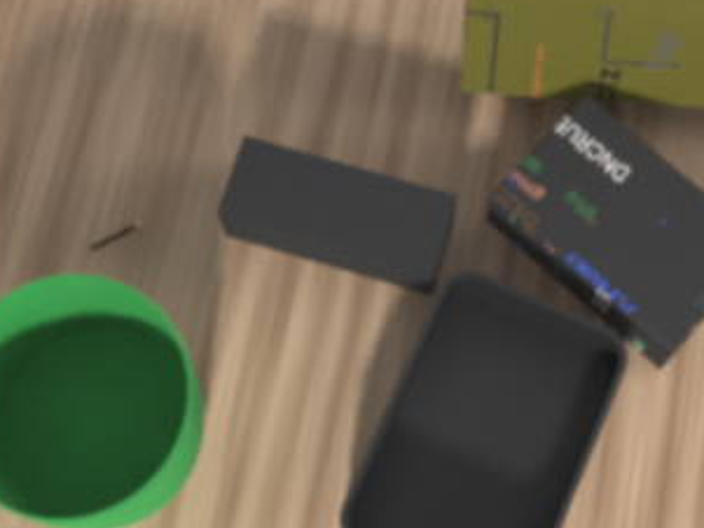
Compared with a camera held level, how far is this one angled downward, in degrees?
75

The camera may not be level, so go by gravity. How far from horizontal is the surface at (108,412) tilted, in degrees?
0

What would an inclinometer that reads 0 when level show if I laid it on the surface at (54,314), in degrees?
86

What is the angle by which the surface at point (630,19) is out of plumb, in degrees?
23

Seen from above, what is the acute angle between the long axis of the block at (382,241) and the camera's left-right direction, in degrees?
17

